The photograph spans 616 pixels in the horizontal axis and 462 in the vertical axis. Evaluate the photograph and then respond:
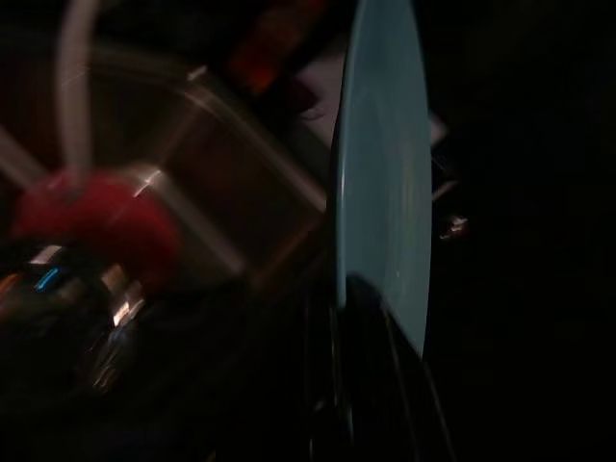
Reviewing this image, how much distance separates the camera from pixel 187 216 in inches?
26.45

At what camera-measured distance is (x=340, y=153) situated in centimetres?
10.3

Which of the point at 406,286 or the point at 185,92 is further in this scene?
the point at 185,92

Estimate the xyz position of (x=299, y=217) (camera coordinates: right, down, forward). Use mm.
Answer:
(-18, -17, 638)

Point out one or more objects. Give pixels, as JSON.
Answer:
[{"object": "plate", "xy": [380, 173]}]

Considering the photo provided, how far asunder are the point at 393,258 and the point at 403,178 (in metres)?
0.046

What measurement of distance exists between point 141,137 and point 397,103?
0.483 metres

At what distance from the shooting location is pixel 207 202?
671 mm

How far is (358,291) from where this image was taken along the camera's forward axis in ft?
0.309

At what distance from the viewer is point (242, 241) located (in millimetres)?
673

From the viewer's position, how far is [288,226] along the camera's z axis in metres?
0.647

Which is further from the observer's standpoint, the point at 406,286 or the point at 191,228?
the point at 191,228

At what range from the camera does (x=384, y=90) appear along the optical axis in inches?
7.57

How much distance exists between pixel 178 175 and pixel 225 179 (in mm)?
84

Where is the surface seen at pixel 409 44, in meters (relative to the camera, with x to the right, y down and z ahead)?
(0.048, -0.090, 0.193)

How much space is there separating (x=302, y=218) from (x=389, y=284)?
435 mm

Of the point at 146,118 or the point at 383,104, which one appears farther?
the point at 146,118

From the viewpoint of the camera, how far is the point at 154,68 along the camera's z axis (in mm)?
517
